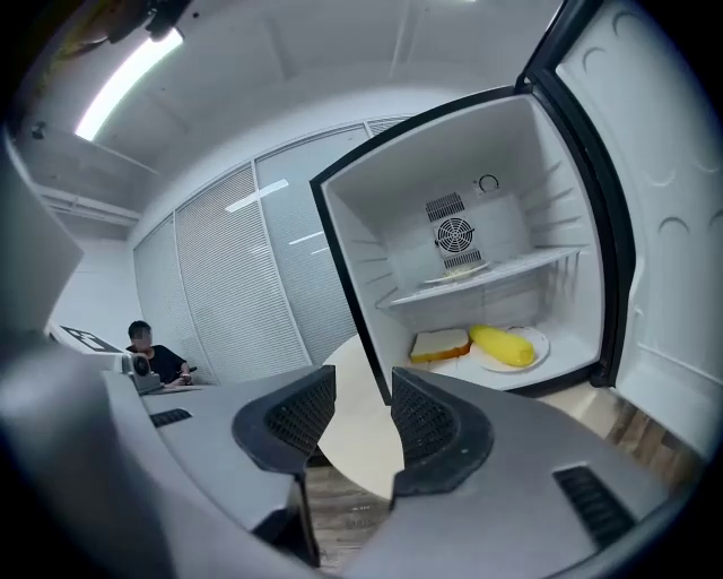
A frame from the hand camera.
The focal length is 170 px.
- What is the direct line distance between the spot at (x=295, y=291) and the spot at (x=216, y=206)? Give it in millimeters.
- About 1201 mm apart.
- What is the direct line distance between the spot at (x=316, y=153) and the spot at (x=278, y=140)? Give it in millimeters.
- About 452 mm apart.
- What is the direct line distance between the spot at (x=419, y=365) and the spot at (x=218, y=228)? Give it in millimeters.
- About 1872 mm apart.
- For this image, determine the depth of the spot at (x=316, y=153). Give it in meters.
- I'd say 1.260 m.
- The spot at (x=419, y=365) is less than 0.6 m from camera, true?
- yes
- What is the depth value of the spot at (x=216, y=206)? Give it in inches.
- Its depth is about 49.9 in.
